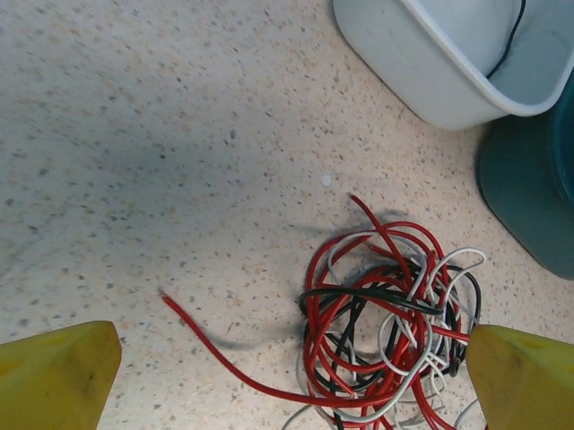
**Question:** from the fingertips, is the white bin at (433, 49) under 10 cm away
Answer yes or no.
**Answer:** No.

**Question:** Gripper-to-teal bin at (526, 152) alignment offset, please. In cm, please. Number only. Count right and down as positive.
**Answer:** [+15.1, -0.7]

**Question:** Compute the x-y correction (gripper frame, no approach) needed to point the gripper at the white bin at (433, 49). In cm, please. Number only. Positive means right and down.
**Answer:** [+7.8, -6.7]

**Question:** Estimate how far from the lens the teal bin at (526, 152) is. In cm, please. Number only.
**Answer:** 22.3

